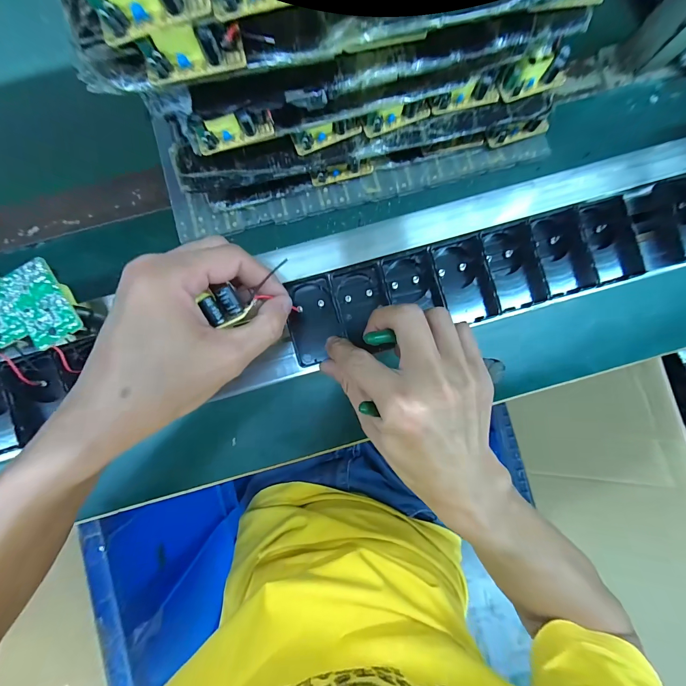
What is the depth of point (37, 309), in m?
0.231
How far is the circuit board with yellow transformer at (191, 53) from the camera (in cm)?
19.0
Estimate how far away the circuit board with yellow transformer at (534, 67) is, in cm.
27.7
